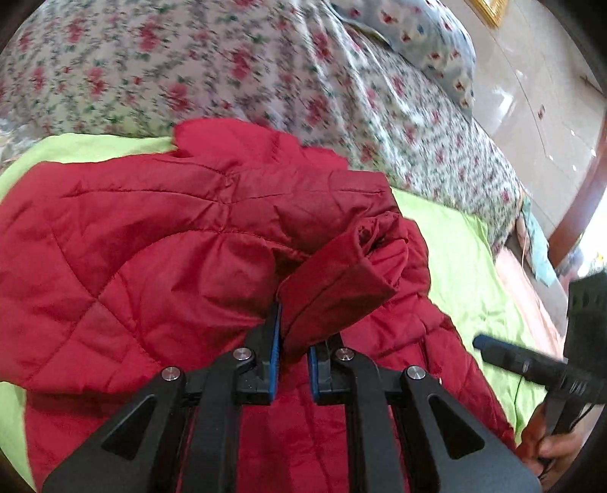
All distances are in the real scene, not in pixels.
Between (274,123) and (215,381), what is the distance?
37.2 centimetres

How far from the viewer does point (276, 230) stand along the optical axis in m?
0.132

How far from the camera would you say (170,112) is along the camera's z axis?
0.272m

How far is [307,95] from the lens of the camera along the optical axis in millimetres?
312

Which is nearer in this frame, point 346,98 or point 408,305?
point 408,305

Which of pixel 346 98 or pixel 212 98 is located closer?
pixel 212 98

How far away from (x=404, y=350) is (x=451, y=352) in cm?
8.1

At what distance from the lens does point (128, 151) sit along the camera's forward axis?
0.240m

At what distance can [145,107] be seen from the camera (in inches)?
9.79

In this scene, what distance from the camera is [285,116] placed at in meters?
0.338

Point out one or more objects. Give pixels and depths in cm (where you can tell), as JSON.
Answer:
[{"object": "red quilted jacket", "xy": [152, 247]}, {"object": "lime green sheet", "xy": [455, 258], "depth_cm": 43.9}]

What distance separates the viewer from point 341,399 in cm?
6.6

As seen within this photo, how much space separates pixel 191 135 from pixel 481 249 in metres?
0.796

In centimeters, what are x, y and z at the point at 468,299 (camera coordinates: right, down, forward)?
(34.7, 10.1, 35.8)

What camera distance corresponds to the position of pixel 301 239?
0.437ft

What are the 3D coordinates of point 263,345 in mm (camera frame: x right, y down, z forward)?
(-10, 35, 80)

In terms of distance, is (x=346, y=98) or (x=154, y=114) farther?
(x=346, y=98)

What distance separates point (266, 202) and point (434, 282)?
1.167 ft
